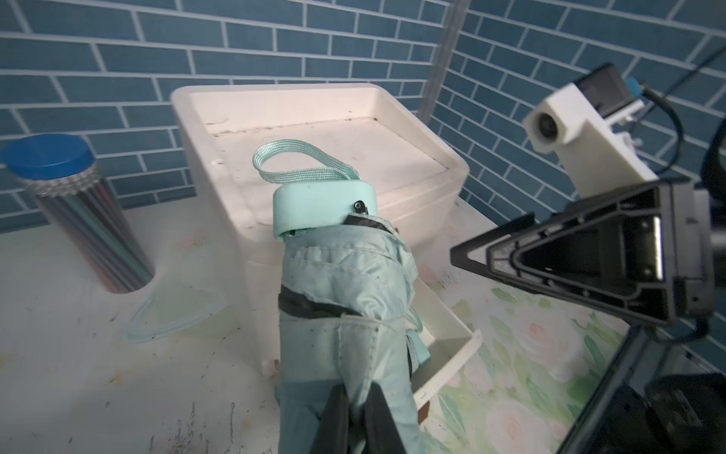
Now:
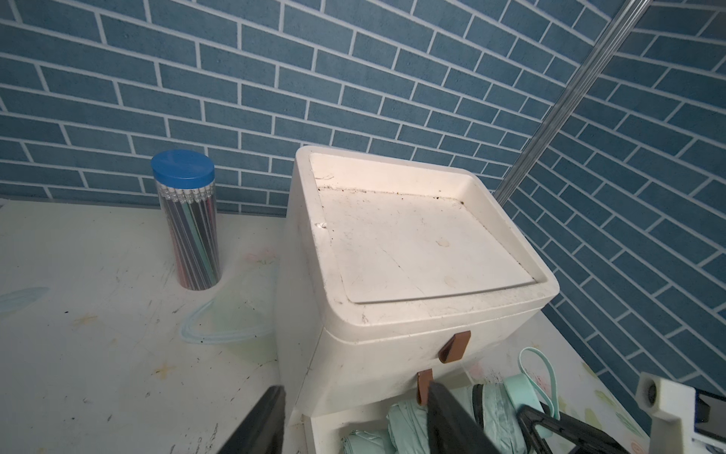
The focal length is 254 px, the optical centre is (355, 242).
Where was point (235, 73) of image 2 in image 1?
[81, 31]
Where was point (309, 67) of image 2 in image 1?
[173, 6]
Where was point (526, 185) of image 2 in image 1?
[443, 96]
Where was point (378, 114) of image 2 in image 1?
[274, 50]
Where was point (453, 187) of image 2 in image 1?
[363, 103]
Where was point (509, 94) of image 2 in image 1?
[404, 2]
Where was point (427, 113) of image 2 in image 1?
[327, 39]
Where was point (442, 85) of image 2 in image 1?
[334, 3]
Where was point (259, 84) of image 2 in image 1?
[119, 40]
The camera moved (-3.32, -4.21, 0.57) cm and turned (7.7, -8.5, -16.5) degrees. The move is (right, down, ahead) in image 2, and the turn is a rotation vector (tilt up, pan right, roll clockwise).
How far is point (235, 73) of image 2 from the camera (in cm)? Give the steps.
Match in image 1: (81, 31)
Lens distortion: small, but non-square pixels can throw off triangulation
Depth by eye ≈ 44.1 cm
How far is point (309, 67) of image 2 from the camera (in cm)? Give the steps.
Match in image 1: (173, 6)
Lens distortion: small, but non-square pixels can throw off triangulation
Depth by eye ≈ 46.4 cm
